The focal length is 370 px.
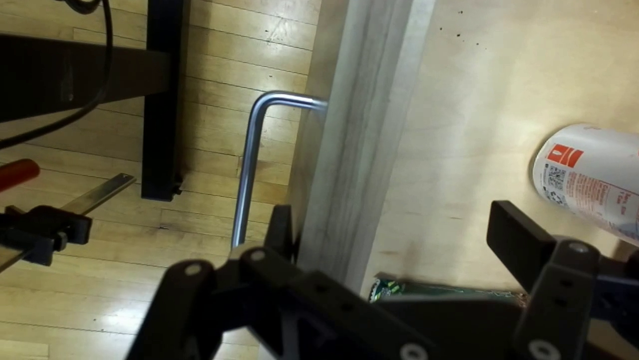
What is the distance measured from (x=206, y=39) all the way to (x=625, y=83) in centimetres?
83.3

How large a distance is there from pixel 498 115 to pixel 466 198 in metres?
0.059

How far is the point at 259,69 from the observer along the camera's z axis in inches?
35.33

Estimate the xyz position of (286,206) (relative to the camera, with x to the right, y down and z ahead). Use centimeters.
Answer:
(-1.5, 1.1, 15.1)

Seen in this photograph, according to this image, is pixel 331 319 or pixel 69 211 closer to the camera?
pixel 331 319

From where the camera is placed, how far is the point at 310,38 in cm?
88.6

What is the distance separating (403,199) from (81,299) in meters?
1.084

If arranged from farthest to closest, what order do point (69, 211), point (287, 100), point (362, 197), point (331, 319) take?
point (69, 211), point (287, 100), point (362, 197), point (331, 319)

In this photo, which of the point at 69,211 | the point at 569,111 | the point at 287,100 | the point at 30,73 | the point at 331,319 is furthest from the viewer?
the point at 30,73

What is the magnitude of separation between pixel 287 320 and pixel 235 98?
2.867 ft

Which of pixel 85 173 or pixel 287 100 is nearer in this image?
pixel 287 100

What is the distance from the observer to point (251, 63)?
2.927 ft

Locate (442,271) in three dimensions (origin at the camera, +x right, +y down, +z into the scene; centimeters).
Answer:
(8.7, 6.6, 26.6)

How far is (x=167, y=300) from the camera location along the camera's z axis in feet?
0.312

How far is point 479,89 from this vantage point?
23.2 cm

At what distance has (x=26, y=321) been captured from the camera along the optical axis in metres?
1.002

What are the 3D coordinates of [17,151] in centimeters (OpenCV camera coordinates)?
(-74.3, -7.0, 89.6)

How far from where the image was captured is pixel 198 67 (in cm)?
88.4

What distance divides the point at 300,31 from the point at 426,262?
0.754 m

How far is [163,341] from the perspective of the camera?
8.2 centimetres

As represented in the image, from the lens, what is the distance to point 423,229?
0.839ft

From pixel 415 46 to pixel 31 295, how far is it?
4.056ft
